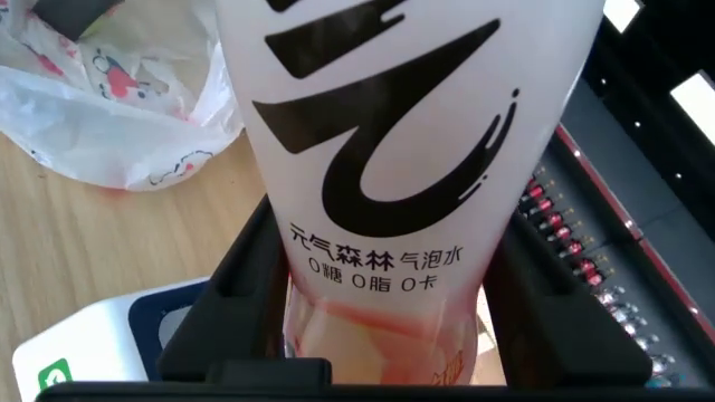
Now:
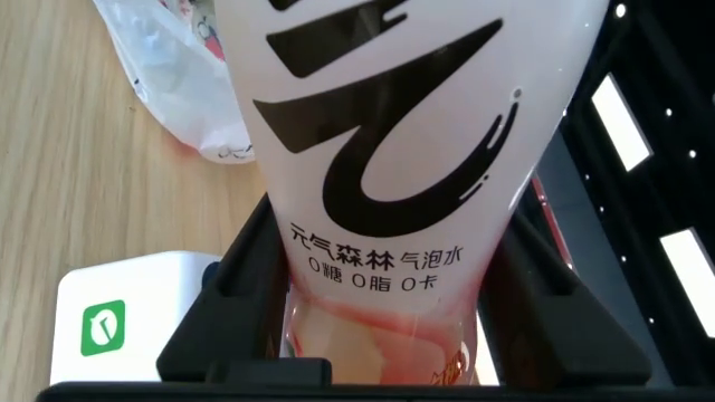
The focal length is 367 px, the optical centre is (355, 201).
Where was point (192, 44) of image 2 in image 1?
[74, 95]
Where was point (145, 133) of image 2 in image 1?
[65, 193]
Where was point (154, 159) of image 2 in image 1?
[83, 213]
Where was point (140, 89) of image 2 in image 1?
[39, 157]
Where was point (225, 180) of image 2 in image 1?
[170, 203]
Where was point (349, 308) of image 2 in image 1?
on the gripper
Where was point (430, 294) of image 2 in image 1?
moved
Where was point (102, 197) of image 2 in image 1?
[36, 268]
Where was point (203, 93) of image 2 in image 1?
[107, 135]
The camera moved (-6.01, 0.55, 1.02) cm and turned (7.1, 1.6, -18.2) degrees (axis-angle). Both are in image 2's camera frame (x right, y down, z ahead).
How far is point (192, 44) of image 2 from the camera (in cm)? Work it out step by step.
In image 1: (74, 95)
Lens distortion: small
Corrected for the turn = (74, 95) rotated by (-7.1, -1.6, 18.2) degrees = (109, 59)
Shift in x = 109 - 192 = -83 px
Pixels from centre = 109 - 355 = -246 px
Depth = (focal length * move right - pixels from centre * move ahead) / shift = (367 * (-6.01) - (-246) * 1.02) / (-83) = (-2205.67 - (-250.92)) / (-83) = -1954.75 / (-83) = 23.6 cm
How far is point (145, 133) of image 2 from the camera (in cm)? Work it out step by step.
In image 1: (65, 193)
Lens distortion: small
Corrected for the turn = (65, 193) rotated by (-7.1, -1.6, 18.2) degrees = (62, 145)
Shift in x = 62 - 145 = -83 px
Pixels from centre = 62 - 355 = -293 px
Depth = (focal length * move right - pixels from centre * move ahead) / shift = (367 * (-6.01) - (-293) * 1.02) / (-83) = (-2205.67 - (-298.86)) / (-83) = -1906.81 / (-83) = 23.0 cm
